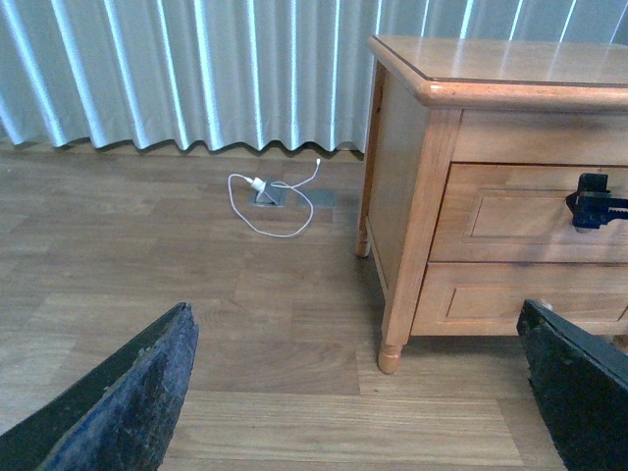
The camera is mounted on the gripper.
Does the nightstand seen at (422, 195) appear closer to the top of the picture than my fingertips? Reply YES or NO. YES
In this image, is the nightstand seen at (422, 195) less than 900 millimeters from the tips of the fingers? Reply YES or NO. YES
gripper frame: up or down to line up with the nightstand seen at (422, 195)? down
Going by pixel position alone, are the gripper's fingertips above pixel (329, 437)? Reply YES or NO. YES
